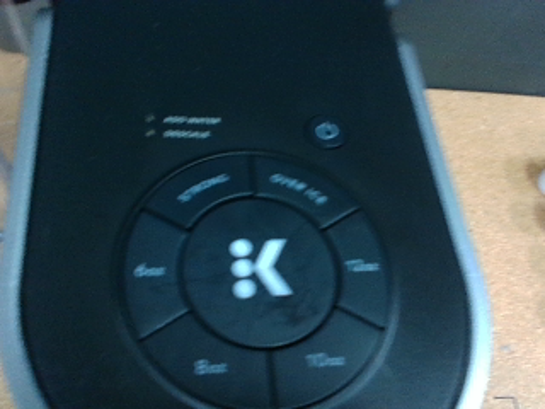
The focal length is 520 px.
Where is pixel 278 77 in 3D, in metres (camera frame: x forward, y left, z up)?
(0.162, 0.001, 0.039)

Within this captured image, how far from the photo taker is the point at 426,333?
132mm

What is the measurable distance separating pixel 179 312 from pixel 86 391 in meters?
0.03

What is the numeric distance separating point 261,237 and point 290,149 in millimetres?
30

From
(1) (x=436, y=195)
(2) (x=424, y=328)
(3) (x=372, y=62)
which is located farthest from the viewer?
(3) (x=372, y=62)

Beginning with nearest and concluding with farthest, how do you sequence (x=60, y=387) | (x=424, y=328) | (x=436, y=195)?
(x=60, y=387)
(x=424, y=328)
(x=436, y=195)

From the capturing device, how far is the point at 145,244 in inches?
5.07

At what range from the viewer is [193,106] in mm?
151

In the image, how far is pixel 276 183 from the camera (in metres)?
0.14

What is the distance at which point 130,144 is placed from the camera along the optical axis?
142mm

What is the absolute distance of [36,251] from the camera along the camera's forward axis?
0.12 meters

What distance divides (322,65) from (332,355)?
0.301 ft

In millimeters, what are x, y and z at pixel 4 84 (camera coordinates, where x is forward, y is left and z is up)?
(492, 259, 112)

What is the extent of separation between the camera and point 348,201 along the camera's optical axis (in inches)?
5.72

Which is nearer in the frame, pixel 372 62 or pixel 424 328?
pixel 424 328

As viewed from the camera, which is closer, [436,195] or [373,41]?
[436,195]

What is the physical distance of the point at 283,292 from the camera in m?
0.13

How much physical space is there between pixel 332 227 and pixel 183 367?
52 millimetres

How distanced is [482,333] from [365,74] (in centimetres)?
8.7

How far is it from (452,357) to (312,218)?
0.05 m

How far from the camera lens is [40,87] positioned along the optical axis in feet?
0.48

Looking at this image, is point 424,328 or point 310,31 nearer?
point 424,328

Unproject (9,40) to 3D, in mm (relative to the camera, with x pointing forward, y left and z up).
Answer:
(495, 256, 155)
